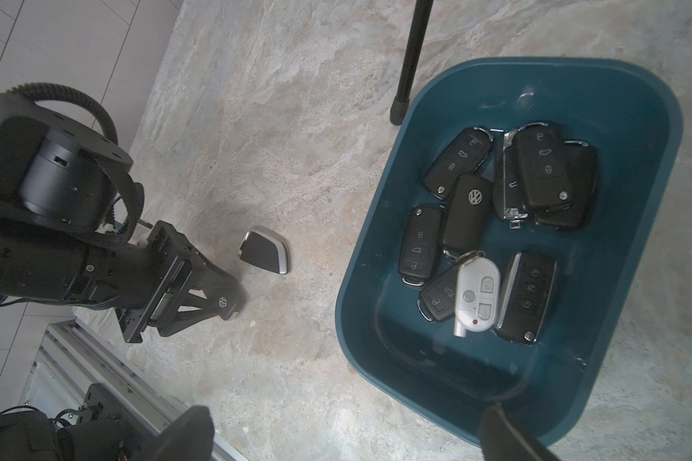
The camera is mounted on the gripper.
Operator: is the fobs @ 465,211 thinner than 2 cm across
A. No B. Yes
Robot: A.
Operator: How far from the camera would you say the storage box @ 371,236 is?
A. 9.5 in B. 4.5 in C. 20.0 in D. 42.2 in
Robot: A.
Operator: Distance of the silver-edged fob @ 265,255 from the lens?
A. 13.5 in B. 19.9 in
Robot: A.
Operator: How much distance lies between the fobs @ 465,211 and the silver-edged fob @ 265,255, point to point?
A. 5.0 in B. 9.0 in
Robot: B.
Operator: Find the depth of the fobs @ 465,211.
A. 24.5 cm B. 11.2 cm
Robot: A.
